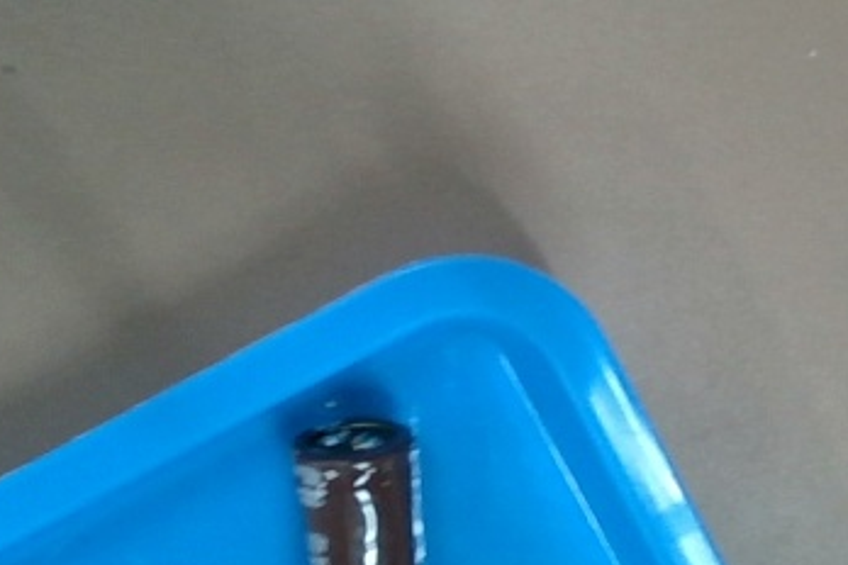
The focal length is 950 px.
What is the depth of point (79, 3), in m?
0.217
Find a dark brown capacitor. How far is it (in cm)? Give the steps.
Location: (356, 466)
Endpoints: (311, 561), (417, 553)
Apparent size = √((417 - 311)² + (561 - 553)²) = 106 px
Physical size ≈ 2.5 cm
Distance from the camera = focal length · physical size / apparent size = 950 · 2.5 / 106 = 22.4 cm
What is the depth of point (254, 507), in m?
0.242
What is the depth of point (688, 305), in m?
0.249
